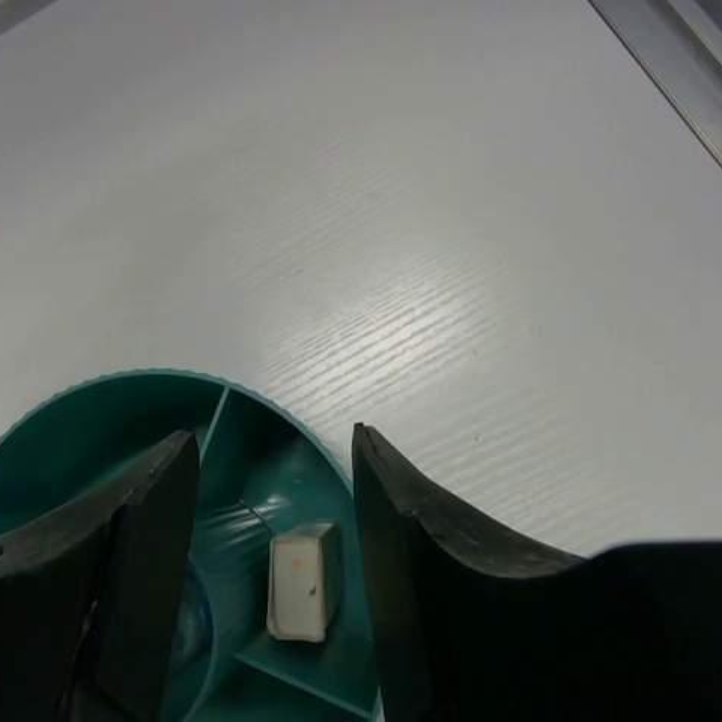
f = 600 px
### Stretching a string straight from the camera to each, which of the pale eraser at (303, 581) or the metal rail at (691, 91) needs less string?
the pale eraser

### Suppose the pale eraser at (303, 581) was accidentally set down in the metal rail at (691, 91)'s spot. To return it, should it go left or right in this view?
left

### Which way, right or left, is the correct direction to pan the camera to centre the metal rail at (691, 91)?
right

